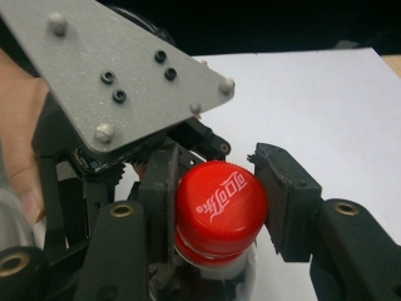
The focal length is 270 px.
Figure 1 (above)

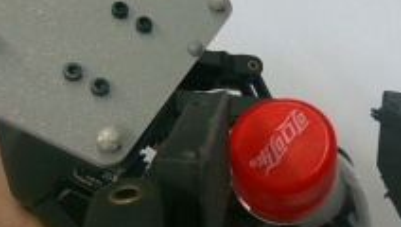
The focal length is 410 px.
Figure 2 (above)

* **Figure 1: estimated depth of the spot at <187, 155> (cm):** 16.0
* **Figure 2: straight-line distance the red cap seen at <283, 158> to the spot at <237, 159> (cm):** 1.2
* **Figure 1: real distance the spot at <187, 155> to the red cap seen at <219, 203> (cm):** 7.8
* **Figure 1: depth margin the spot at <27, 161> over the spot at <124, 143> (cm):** 5.0
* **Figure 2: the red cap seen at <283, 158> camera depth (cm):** 10.1
